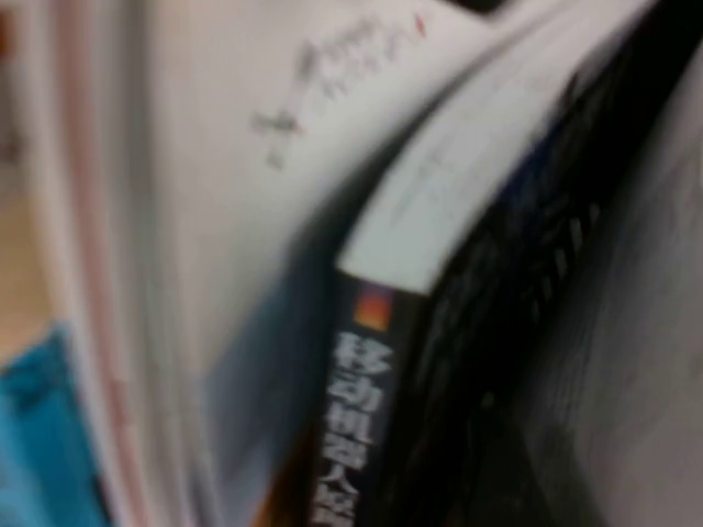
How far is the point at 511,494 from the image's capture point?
3.33 inches
